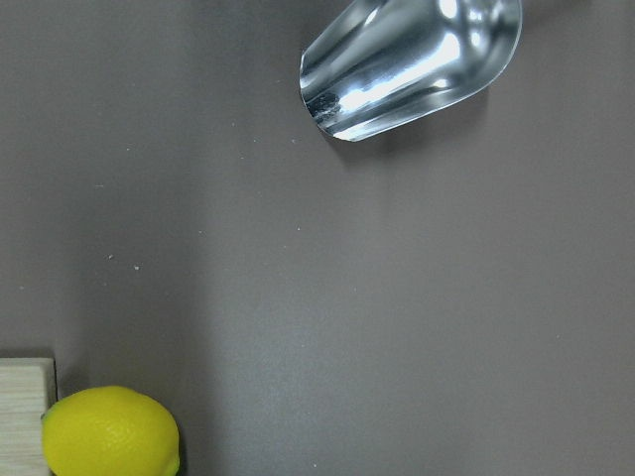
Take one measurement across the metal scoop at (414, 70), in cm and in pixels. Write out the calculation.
Physical size ≈ 13.1 cm
Endpoints: (301, 70), (502, 70)
Size in pixels = 502 - 301 = 201 px
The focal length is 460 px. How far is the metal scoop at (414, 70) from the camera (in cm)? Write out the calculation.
Depth = focal length · physical size / size in pixels = 460 · 13.1 / 201 = 30.0 cm
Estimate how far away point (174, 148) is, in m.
0.321
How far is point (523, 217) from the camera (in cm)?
34.5
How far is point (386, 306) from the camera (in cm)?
34.2
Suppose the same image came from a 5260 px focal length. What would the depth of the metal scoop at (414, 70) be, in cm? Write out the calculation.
Depth = focal length · physical size / size in pixels = 5260 · 13.1 / 201 = 342.8 cm
